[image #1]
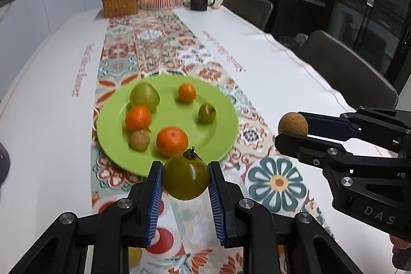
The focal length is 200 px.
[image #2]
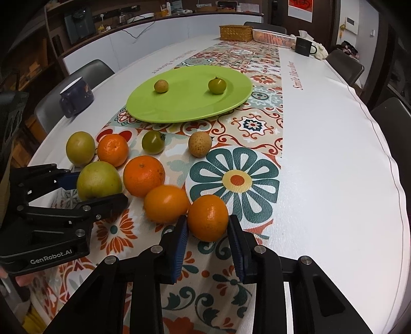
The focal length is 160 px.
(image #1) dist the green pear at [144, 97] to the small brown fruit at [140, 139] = 7 cm
